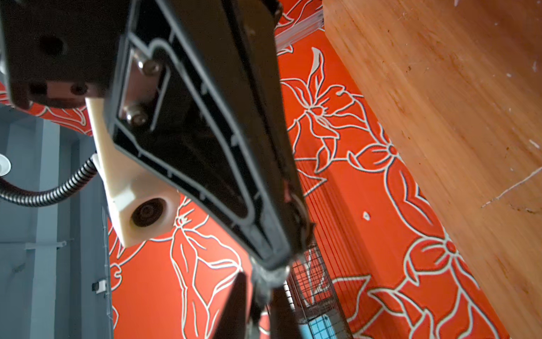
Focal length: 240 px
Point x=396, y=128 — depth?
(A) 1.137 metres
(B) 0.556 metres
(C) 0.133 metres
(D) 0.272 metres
(B)
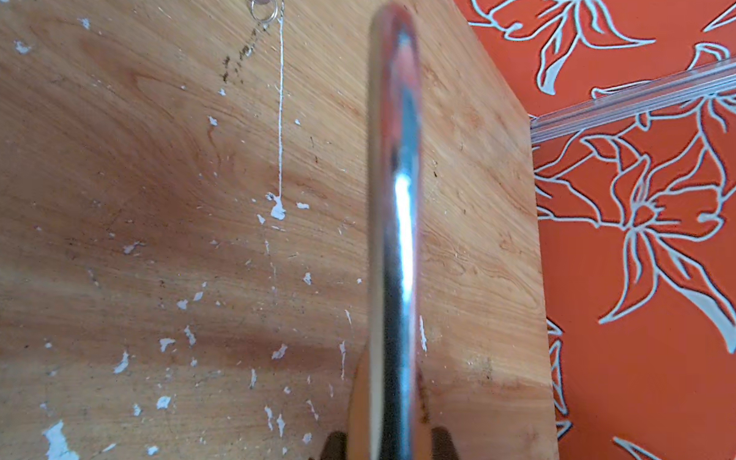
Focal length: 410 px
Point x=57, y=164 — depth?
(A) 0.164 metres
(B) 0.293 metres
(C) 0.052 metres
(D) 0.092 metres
(A)
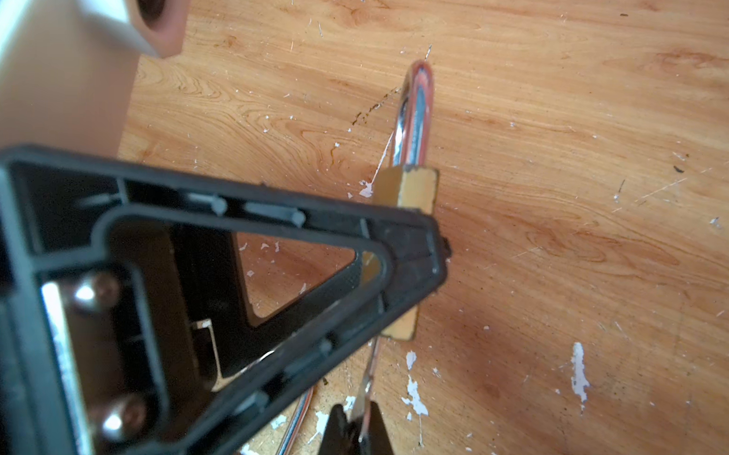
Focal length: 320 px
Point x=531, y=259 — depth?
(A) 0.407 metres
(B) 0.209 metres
(B)
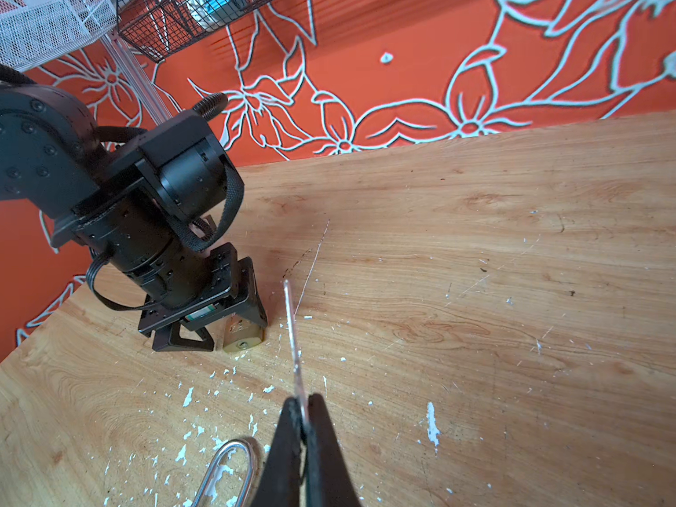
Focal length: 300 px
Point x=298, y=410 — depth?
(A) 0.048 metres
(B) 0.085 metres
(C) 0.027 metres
(B)
